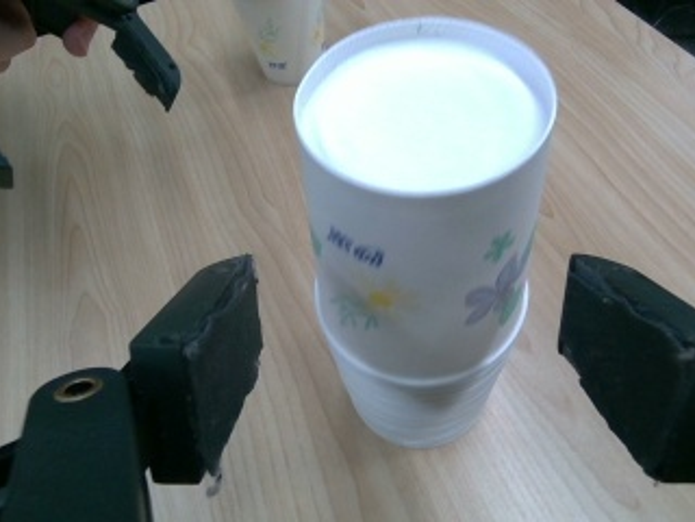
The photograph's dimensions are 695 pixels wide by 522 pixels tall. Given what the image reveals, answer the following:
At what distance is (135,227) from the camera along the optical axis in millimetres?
326

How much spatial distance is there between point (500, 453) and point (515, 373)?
0.04 meters

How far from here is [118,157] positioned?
36.4 cm

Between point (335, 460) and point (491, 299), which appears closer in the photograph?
point (491, 299)

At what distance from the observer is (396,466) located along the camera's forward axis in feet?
0.73

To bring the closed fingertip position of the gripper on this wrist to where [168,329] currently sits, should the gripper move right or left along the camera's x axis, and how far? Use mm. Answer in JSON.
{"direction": "left", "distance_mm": 42}

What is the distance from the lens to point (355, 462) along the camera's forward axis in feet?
0.75

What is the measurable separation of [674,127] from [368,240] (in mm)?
319

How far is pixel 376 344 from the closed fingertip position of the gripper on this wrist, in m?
0.03

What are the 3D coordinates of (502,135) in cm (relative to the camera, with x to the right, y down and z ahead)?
(3.3, -2.7, 9.9)

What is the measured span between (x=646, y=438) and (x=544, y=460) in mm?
167

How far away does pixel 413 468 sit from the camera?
0.22m

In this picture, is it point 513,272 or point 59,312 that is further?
point 59,312

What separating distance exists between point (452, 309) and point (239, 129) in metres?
0.29

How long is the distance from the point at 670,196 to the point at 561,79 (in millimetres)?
127

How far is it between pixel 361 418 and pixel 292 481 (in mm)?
44

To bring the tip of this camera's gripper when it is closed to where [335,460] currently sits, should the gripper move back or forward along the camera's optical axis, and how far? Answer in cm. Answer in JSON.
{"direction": "forward", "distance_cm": 11.8}

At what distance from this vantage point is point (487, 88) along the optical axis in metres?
0.11

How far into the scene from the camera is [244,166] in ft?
1.13

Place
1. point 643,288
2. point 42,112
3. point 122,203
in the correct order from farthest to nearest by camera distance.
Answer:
point 42,112
point 122,203
point 643,288

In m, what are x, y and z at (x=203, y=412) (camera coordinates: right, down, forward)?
(-0.022, 0.023, 0.072)

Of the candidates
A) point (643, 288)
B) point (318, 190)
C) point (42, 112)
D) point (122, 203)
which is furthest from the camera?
point (42, 112)

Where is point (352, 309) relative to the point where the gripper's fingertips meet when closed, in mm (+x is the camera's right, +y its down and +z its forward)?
(-13, 5, 17)

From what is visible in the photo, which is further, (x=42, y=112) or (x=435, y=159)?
(x=42, y=112)

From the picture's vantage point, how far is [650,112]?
0.32m

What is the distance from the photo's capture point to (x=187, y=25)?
450 mm

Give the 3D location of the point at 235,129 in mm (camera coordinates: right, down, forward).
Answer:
(-85, -101, 366)
